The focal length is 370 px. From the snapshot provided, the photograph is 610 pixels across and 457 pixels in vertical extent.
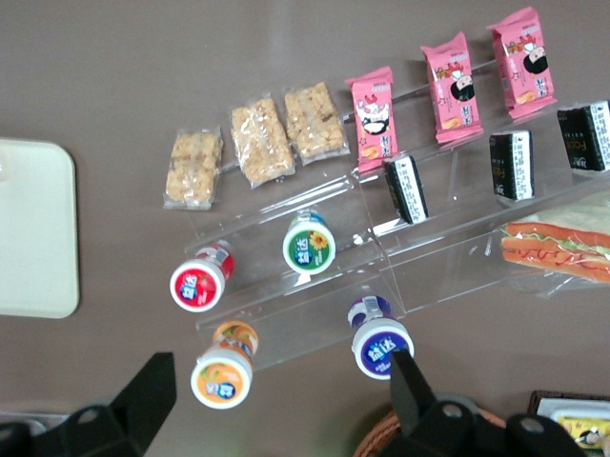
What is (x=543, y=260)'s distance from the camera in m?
0.357

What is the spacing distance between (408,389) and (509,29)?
0.489 metres

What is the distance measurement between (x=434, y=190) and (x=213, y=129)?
13.06 inches

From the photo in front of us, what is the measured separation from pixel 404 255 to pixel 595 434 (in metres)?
0.413

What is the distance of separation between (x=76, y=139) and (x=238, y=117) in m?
0.243

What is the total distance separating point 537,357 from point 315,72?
56.2cm

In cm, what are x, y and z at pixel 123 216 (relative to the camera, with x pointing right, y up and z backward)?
(-27.8, 1.9, -54.6)

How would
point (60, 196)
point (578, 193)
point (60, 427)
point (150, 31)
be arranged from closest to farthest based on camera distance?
point (60, 427) → point (578, 193) → point (150, 31) → point (60, 196)

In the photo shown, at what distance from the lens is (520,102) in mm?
456

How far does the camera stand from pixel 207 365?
0.336 m

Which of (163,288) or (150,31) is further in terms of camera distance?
(163,288)

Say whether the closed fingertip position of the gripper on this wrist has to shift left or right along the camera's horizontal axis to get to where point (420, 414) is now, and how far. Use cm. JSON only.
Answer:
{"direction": "right", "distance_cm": 4.1}

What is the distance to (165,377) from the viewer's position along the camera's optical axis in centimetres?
13.0

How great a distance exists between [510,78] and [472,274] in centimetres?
27.9

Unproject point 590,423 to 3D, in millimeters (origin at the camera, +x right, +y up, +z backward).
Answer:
(437, -302, -567)

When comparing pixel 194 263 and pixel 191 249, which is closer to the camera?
pixel 194 263

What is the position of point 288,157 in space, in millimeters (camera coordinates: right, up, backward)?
(-27, 93, -479)

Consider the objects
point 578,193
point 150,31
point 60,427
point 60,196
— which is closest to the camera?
point 60,427

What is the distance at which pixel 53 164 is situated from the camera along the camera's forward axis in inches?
20.89

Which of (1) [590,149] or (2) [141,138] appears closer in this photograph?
(1) [590,149]

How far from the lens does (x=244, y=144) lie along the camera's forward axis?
498mm

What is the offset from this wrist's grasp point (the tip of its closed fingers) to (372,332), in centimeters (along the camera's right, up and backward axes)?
(6.7, -4.1, -17.9)

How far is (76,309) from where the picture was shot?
1.881 feet

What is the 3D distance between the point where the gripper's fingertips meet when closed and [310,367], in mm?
468

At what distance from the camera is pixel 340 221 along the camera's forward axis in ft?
1.786

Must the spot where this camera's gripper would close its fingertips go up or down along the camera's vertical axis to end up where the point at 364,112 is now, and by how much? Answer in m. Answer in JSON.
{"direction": "up", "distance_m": 0.198}

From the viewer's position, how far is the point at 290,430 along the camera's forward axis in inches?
24.09
